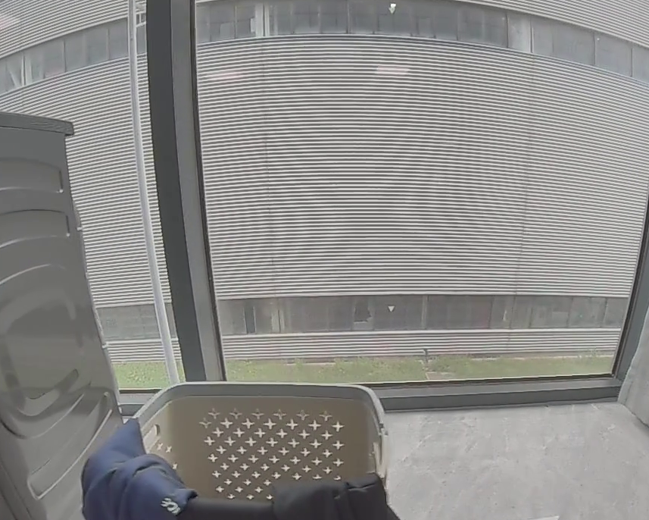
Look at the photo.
- more distant: the spot at pixel (54, 273) or the spot at pixel (581, 406): spot at pixel (581, 406)
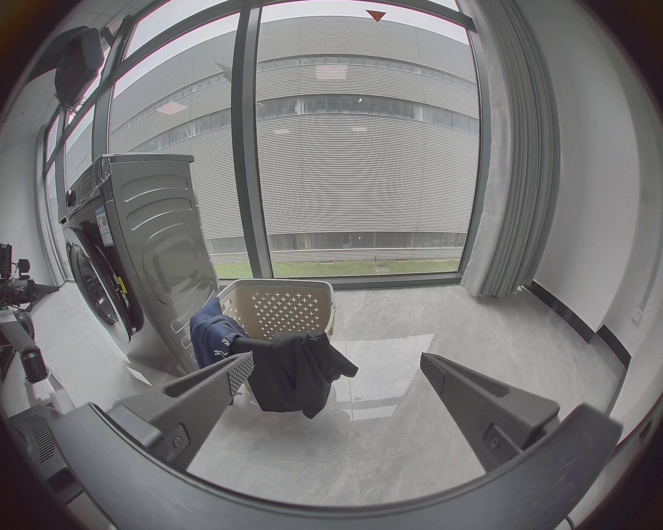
- more distant: the spot at pixel (375, 161) or the spot at pixel (456, 254): spot at pixel (456, 254)
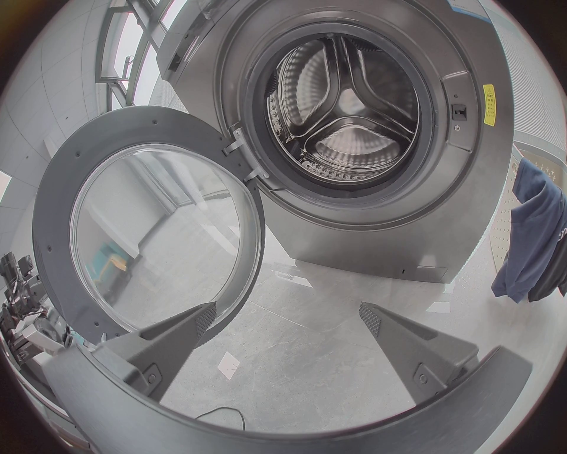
- more distant: the spot at pixel (267, 183) or the spot at pixel (305, 241): spot at pixel (305, 241)
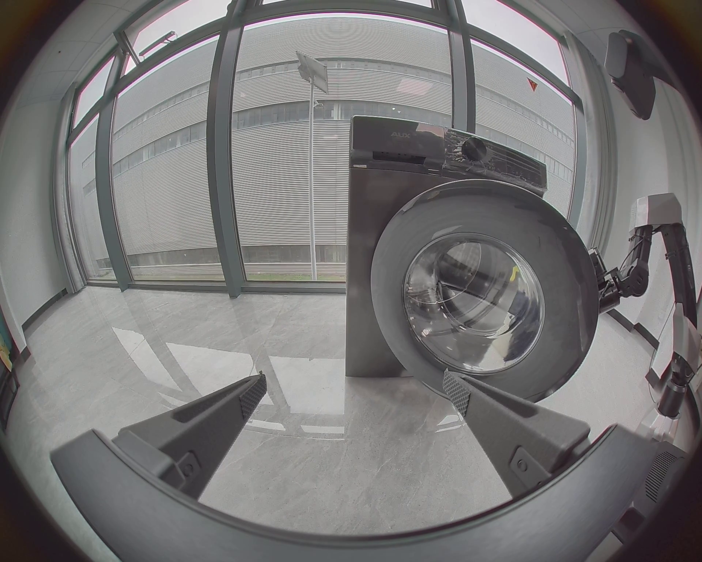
- more distant: the spot at pixel (212, 175) or the spot at pixel (299, 424): spot at pixel (212, 175)
